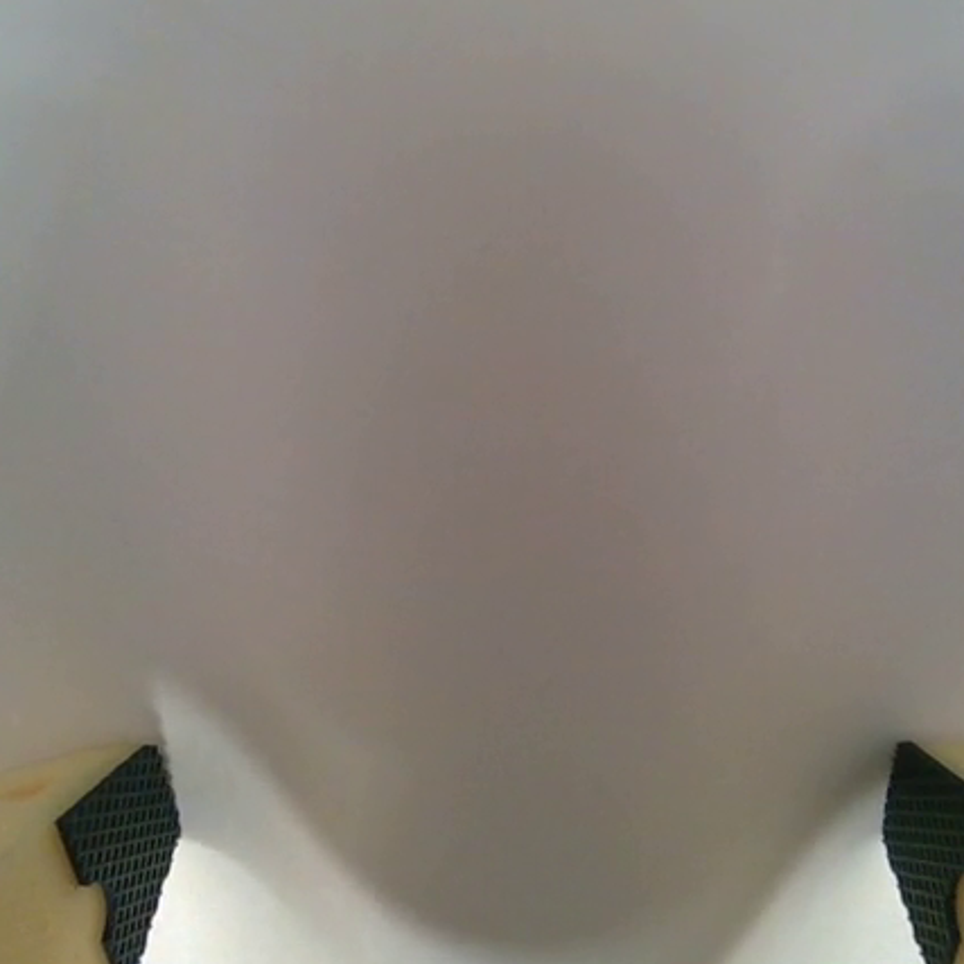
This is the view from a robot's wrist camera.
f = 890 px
Q1. Homework: in the wrist camera image, how far above or below the gripper axis is the paper @ [527, 461]?
[A] up 36 mm
[B] down 36 mm
A1. [A]

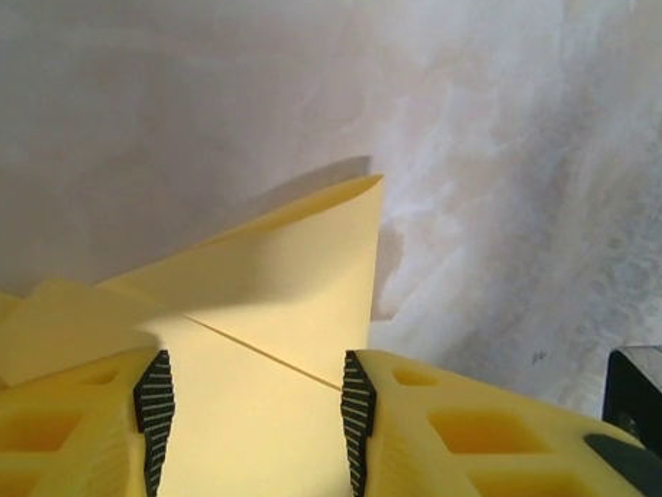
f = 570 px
Q2. Homework: in the wrist camera image, how far above or below the gripper axis is the sheet @ [280, 279]?
A2. Up 6 mm.

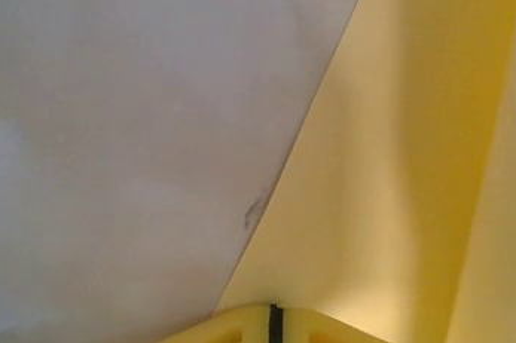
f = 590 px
Q3. Homework: in the wrist camera image, how far above or below the gripper axis is the sheet @ [460, 135]?
[A] down 28 mm
[B] up 28 mm
A3. [B]

